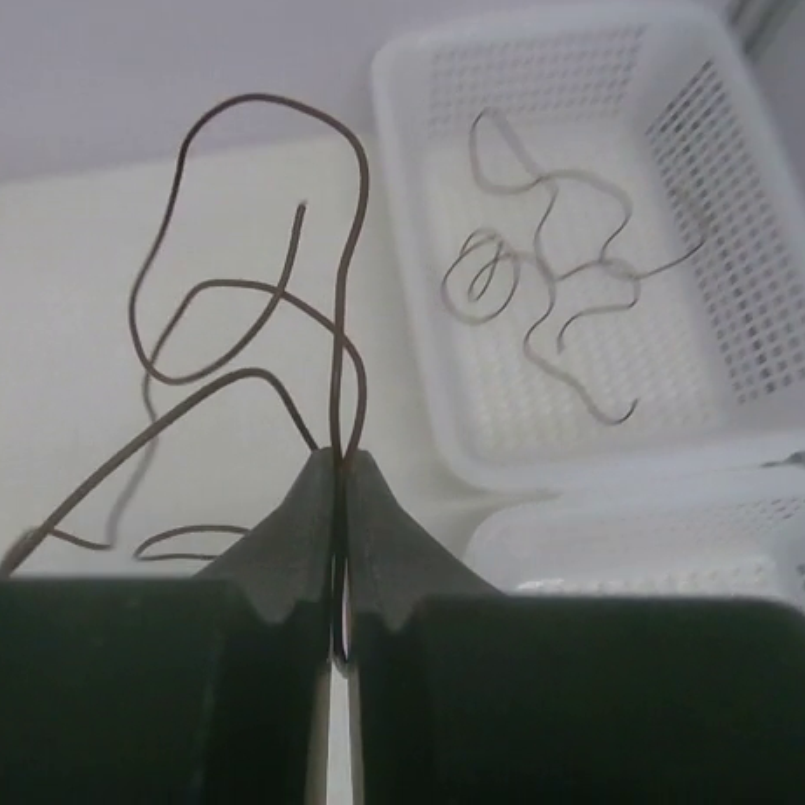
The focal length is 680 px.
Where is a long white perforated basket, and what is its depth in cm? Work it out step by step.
Location: (737, 358)
Endpoints: (404, 281), (804, 208)
Size in the image = √((804 - 404)² + (281 - 208)²) = 407 px
Real size ≈ 28.0 cm
Distance from the camera = focal length × real size / size in the image = 680 × 28.0 / 407 = 46.8 cm
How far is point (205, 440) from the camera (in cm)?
52.5
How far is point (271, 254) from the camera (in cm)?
57.9
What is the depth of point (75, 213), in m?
0.597
